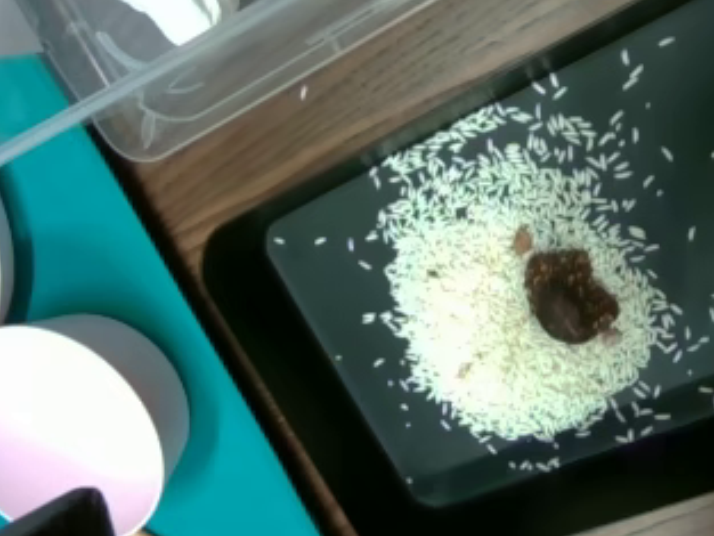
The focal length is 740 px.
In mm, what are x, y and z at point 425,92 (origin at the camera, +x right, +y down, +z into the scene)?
(30, -74, 313)

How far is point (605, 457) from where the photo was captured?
0.333 metres

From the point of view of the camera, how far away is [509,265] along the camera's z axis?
0.319 m

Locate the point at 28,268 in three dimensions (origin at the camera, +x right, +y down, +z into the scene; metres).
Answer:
(-0.169, 0.000, 0.413)

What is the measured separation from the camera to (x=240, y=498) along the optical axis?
1.367ft

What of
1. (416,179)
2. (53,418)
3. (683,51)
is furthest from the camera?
(53,418)

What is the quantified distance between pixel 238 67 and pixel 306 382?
149mm

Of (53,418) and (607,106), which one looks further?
(53,418)

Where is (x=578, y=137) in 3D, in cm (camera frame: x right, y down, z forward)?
(9.1, -5.3, 29.2)

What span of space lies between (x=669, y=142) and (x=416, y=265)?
121 mm

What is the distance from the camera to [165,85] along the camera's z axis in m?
0.345

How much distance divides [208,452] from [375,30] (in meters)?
0.240

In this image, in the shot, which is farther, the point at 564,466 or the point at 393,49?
the point at 564,466

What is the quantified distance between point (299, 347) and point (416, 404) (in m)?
0.062

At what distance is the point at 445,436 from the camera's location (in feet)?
1.180

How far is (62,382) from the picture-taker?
405 mm

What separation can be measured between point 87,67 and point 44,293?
0.128 metres

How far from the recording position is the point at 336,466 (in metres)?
0.364

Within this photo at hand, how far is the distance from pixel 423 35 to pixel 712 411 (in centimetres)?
20.6

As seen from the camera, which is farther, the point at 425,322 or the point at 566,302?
the point at 425,322

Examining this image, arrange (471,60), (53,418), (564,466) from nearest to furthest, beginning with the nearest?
1. (471,60)
2. (564,466)
3. (53,418)

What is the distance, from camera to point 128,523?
1.268ft

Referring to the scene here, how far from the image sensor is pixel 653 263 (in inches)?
11.71
